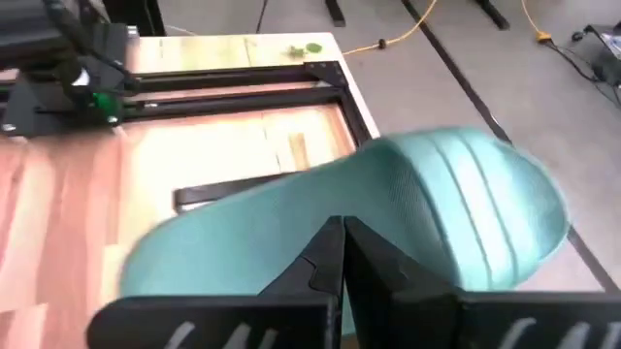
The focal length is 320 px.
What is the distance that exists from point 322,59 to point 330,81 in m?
0.073

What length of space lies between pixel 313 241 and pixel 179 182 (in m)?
0.341

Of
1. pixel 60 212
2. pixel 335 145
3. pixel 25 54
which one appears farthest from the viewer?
pixel 335 145

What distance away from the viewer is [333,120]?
473 millimetres

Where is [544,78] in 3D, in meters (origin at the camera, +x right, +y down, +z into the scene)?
(1.586, -0.679, 2.150)

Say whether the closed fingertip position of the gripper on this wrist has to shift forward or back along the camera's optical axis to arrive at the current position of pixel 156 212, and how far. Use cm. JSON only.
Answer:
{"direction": "forward", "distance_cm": 24.7}

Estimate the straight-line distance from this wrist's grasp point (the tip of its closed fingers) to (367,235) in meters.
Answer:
0.023

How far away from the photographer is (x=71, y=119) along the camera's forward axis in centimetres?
38.3

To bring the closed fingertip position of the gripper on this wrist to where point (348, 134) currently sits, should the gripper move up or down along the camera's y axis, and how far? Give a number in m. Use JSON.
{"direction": "up", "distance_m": 0.080}

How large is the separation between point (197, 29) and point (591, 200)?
2.340 metres

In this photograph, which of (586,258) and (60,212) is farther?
(586,258)

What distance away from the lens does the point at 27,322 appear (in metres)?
0.282

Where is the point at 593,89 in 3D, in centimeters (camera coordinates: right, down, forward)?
(194.2, -60.4, 217.3)

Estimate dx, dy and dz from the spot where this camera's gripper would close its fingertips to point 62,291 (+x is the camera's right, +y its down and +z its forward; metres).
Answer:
(-0.255, 0.093, 0.190)

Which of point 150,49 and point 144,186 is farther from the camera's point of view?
point 150,49

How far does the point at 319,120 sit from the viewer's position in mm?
470

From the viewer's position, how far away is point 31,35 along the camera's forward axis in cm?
28.8

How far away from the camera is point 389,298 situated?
0.191ft

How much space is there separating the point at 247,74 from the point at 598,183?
206.4 centimetres

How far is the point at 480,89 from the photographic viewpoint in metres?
1.948

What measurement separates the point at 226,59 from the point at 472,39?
2.319 meters

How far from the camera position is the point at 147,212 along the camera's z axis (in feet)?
1.162

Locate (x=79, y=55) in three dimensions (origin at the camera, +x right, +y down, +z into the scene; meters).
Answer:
(-0.262, -0.133, 0.343)

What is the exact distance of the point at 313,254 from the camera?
74mm

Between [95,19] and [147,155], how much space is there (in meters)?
0.229

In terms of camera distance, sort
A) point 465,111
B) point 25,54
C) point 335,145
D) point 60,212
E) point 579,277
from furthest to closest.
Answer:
1. point 465,111
2. point 579,277
3. point 335,145
4. point 60,212
5. point 25,54

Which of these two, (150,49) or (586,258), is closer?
(150,49)
